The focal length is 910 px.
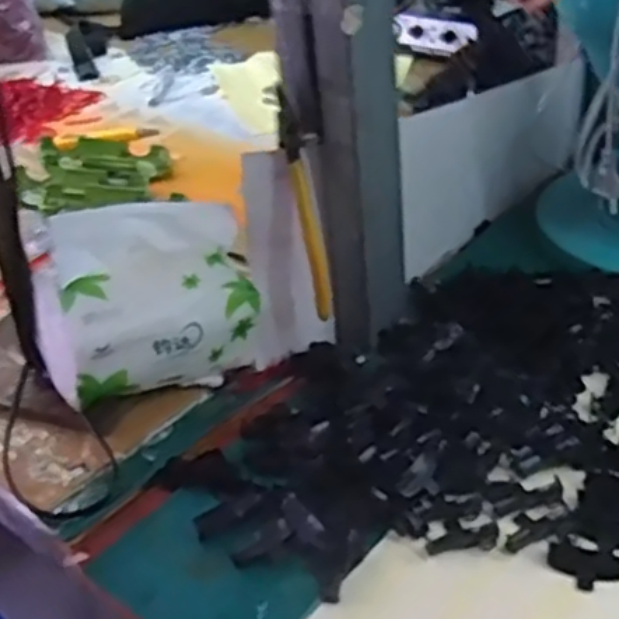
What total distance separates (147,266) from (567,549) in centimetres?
31.3

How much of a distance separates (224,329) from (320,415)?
3.48 inches

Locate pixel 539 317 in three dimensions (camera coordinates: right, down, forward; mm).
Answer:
(169, 6, 664)

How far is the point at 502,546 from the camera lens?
504 millimetres

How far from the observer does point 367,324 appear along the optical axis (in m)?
0.648

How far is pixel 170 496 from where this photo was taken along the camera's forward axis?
0.563 metres

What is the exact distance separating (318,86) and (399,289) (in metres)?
0.169

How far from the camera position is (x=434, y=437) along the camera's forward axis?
0.562 metres

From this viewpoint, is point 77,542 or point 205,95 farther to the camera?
point 205,95

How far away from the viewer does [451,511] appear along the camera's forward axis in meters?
0.525

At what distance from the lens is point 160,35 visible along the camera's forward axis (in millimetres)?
1363

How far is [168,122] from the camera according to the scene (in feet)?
3.498

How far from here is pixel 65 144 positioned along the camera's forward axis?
3.124ft

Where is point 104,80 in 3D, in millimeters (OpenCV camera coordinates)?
(-282, -314, 1230)

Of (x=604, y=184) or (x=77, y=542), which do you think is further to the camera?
(x=604, y=184)

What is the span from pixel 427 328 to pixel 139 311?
0.684 ft

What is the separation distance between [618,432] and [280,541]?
0.721ft

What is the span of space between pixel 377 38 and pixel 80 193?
415 millimetres

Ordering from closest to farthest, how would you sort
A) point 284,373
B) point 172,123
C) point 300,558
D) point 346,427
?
1. point 300,558
2. point 346,427
3. point 284,373
4. point 172,123

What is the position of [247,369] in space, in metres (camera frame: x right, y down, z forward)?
(-0.045, 0.043, 0.661)

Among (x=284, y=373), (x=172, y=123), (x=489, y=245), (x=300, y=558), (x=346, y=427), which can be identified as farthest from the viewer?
(x=172, y=123)

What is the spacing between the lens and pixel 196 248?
627 mm

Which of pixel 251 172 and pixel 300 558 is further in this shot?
pixel 251 172
